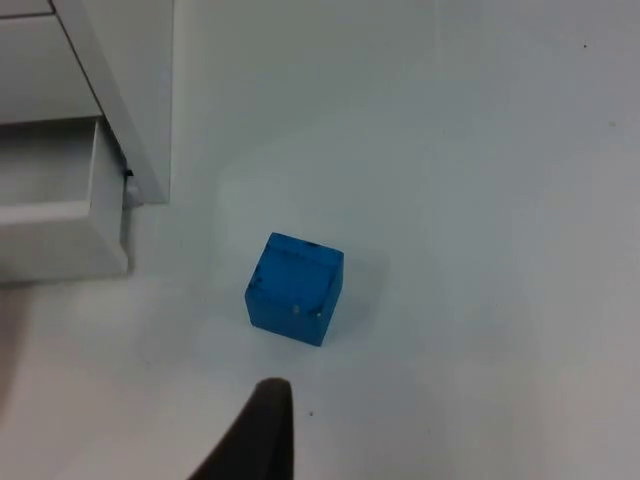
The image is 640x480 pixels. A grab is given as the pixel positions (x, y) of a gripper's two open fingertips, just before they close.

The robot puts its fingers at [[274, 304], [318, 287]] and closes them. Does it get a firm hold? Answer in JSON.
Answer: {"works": false, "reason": "too_narrow"}

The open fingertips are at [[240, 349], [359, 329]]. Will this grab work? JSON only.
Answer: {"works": false, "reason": "slips"}

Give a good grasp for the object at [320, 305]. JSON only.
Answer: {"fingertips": [[247, 278], [349, 308]]}

